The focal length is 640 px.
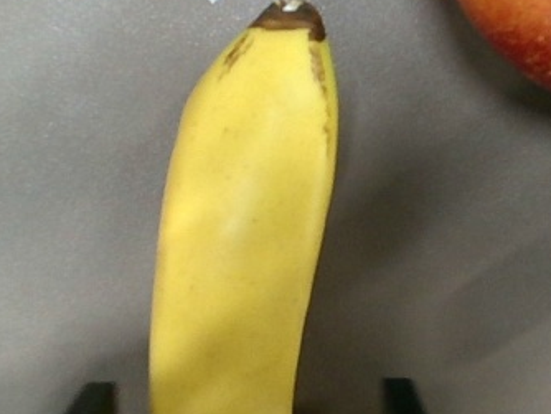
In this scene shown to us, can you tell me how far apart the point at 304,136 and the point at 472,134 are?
0.055 meters

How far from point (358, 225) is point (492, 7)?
65 millimetres

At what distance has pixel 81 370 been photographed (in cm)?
17.0

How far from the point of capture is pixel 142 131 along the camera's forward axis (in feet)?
0.511

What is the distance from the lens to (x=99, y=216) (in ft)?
0.526

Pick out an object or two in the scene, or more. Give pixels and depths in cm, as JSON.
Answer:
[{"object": "banana", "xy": [246, 259], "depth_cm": 12.8}]

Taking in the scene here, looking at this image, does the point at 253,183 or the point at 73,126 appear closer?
the point at 253,183

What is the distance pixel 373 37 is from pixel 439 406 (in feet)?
0.332

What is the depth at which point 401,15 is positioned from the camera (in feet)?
0.495

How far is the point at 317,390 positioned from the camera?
0.572 feet

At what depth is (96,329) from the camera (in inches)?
6.59

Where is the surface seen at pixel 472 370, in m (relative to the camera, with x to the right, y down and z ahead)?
(0.054, 0.044, 0.175)

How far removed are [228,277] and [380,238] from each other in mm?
52

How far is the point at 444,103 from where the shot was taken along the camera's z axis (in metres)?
0.157

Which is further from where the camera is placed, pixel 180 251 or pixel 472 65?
pixel 472 65

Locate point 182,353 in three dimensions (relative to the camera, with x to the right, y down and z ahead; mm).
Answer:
(-19, 30, 133)

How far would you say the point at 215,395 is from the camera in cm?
13.4
